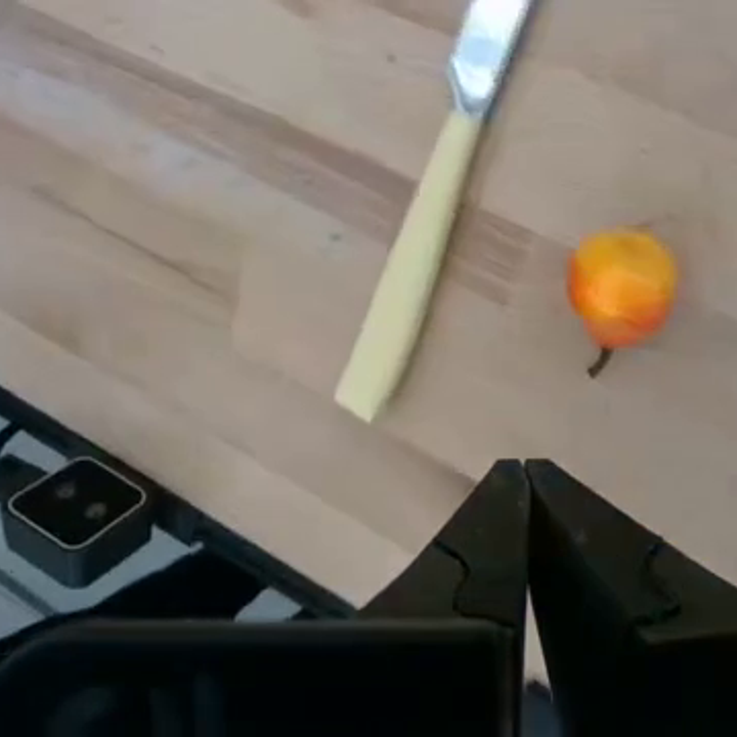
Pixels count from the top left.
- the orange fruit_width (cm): 2.8
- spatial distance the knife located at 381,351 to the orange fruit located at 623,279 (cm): 9.4
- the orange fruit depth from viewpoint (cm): 18.0
